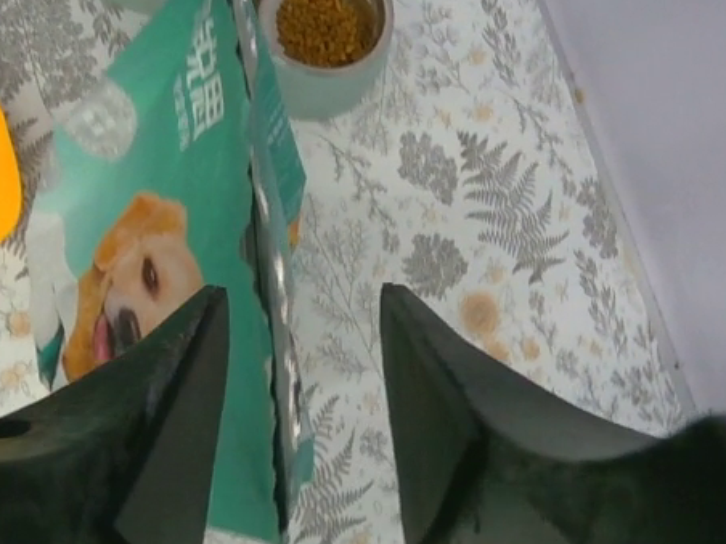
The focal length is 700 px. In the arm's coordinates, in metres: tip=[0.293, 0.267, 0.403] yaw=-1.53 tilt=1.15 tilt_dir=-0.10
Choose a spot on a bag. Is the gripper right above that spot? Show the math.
Bag: at (171, 193)
Going straight down, the gripper lands at: (151, 367)
Error right in the picture ~ -0.018 m, ignoring height (the point only appears right of the landing spot because of the viewpoint)
Error up in the picture ~ 0.055 m
Picture right, in the arm's axes = (cos(yaw), sin(yaw)) = (cos(-1.53), sin(-1.53)) = (0.041, -0.999)
Picture up, in the arm's axes = (-sin(yaw), cos(yaw)) = (0.999, 0.041)
Move = error right * picture right + error up * picture up = -0.018 * (0.041, -0.999) + 0.055 * (0.999, 0.041) = (0.054, 0.020) m
Target = tip + move = (0.293, 0.267) + (0.054, 0.020) = (0.347, 0.287) m
Distance to move = sqrt(0.054**2 + 0.020**2) = 0.058 m
Lined up (within 0.02 m)? 0.058 >= 0.02, so no
